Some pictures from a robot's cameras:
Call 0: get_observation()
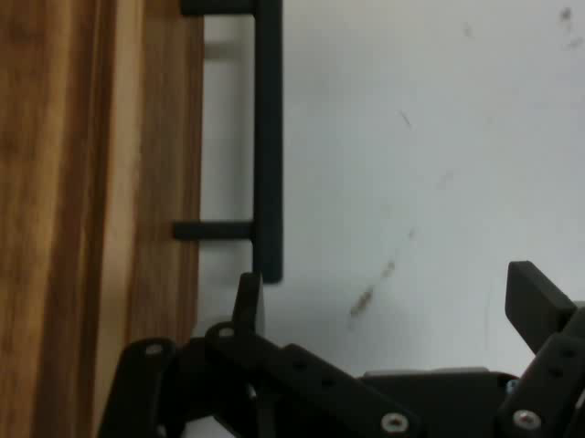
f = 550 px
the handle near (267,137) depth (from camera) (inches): 11
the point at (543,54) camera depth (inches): 13
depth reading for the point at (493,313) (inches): 12
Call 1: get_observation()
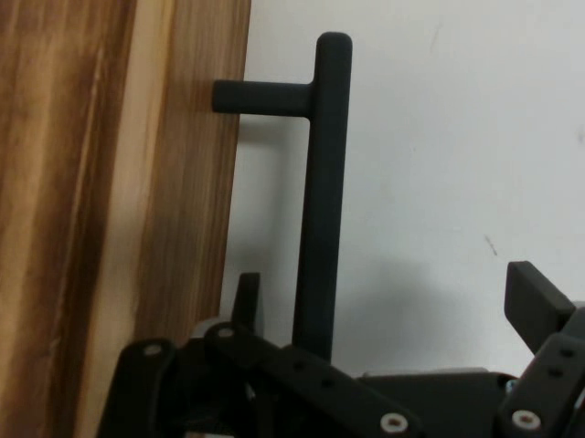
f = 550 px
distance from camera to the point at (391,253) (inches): 10
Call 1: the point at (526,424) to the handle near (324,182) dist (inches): 5
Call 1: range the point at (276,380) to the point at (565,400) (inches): 2
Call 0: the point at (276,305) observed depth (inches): 13
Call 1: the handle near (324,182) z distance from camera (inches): 8
